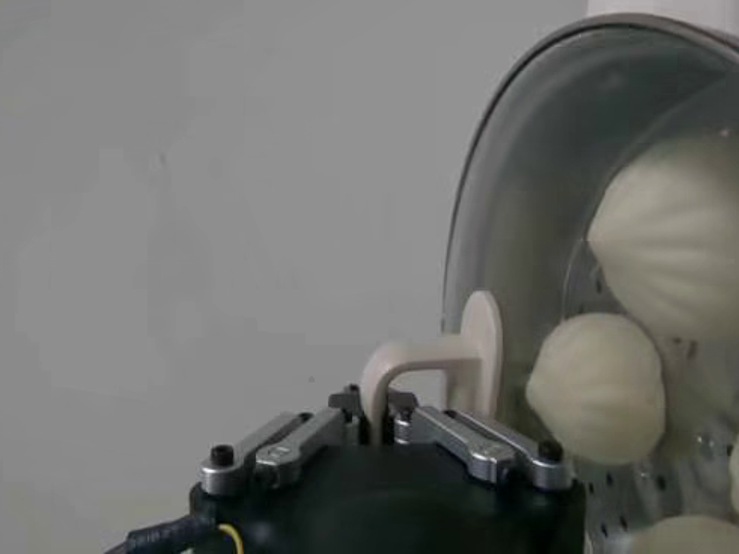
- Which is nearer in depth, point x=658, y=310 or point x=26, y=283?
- point x=658, y=310
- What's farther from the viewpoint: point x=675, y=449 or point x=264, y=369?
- point x=264, y=369
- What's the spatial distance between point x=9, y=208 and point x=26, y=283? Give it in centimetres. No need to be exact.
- 8cm
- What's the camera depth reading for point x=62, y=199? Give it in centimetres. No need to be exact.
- 48cm
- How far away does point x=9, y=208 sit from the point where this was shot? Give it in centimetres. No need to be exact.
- 47cm
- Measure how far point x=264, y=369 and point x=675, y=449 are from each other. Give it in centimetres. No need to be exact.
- 38cm
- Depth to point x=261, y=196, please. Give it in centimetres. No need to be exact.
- 48cm
